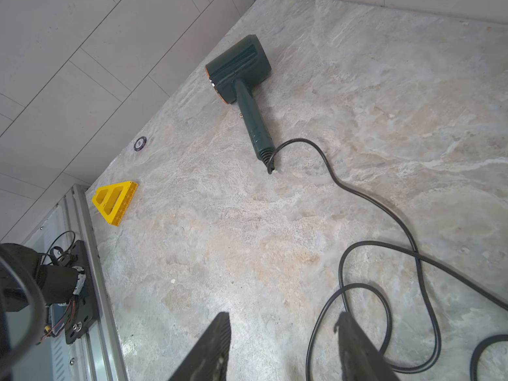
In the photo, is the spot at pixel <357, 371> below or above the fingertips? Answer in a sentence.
The spot at pixel <357, 371> appears below the fingertips in the photo.
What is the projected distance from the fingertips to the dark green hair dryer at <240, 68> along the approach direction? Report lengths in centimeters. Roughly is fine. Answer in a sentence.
Along where the gripper points, the separation between its tips and the dark green hair dryer at <240, 68> is 41 cm.
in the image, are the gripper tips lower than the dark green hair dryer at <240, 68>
Yes.
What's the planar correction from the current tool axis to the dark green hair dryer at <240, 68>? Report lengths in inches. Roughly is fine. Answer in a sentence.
In the tool frame, pointing the fingers straight at the dark green hair dryer at <240, 68> calls for a shift of 3 in left and 4 in up.
